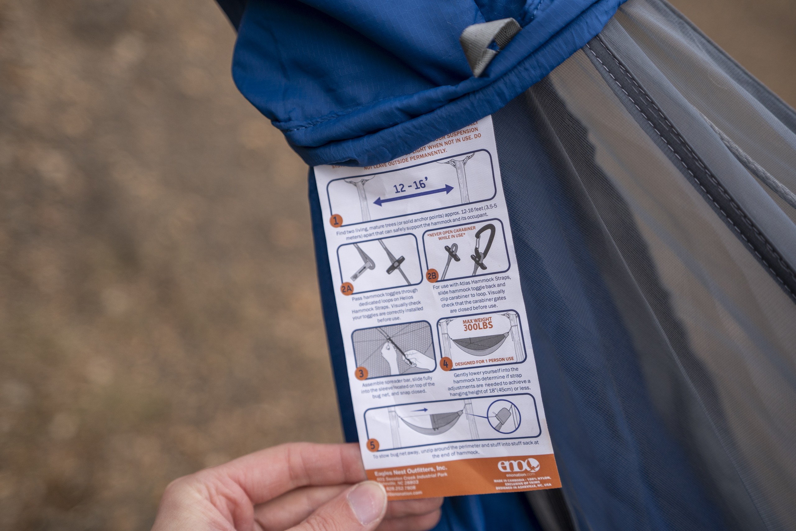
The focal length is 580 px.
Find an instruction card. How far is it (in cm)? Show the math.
Pixel: (436, 321)
Edge pixels: (408, 155), (468, 493)
Span in pixels = sqrt((468 - 408)**2 + (493 - 155)**2) = 343 px
Physical span ~ 12.5 cm
Depth = focal length * physical span / span in pixels = 580 * 12.5 / 343 = 21.1 cm
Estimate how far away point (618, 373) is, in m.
0.199
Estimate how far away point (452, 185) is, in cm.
20.0
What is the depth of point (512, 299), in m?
0.202
